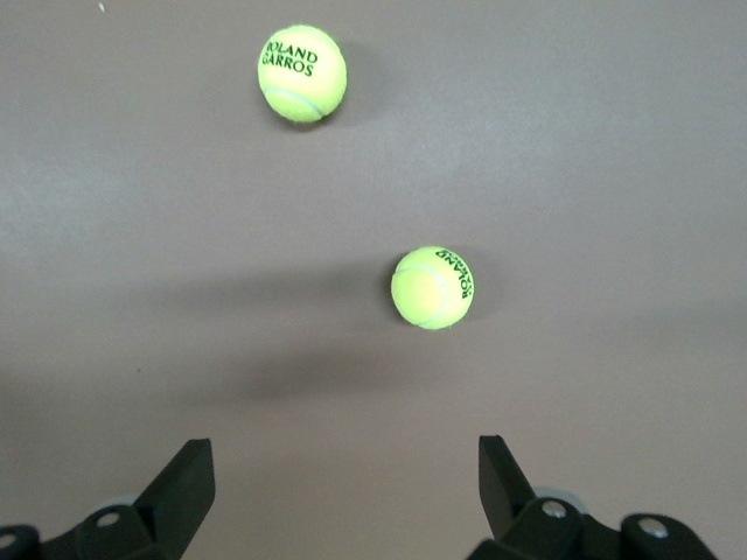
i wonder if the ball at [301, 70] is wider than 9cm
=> No
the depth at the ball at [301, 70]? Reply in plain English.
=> The depth of the ball at [301, 70] is 32.1cm.
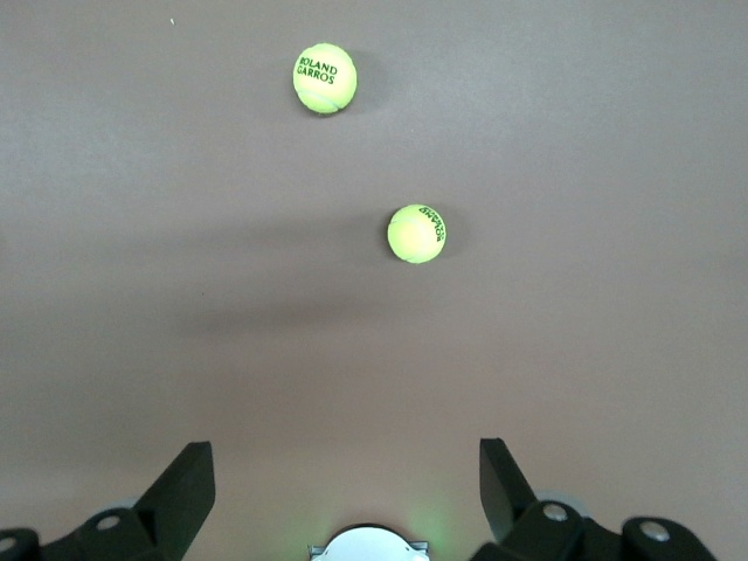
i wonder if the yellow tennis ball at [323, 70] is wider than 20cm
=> No
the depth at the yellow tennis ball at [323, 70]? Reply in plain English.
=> The depth of the yellow tennis ball at [323, 70] is 45.5cm.
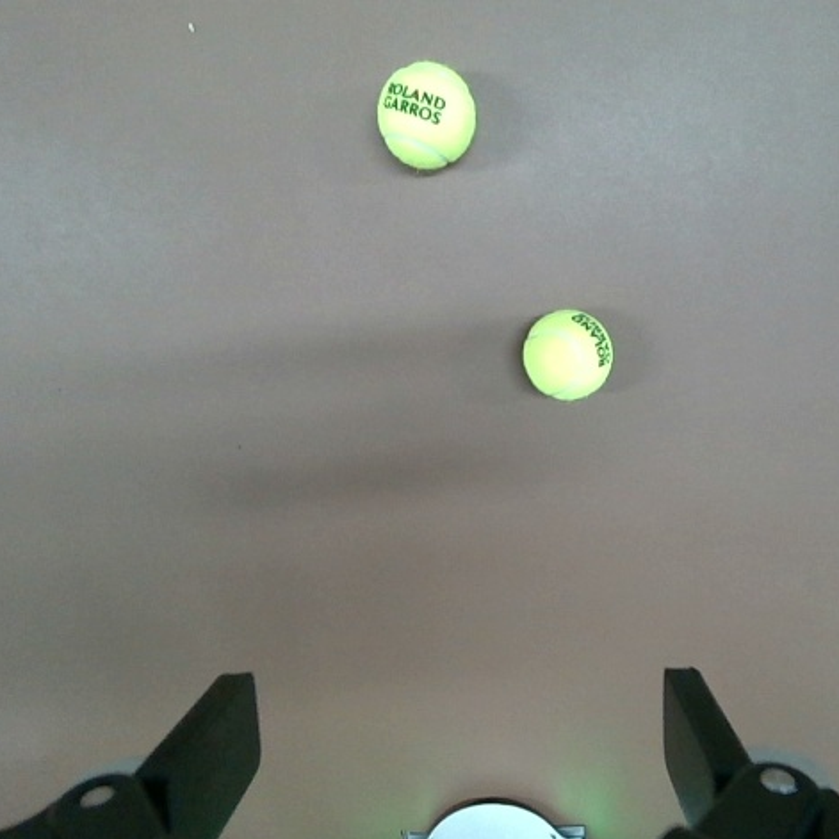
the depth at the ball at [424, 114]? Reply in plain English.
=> The depth of the ball at [424, 114] is 45.1cm.
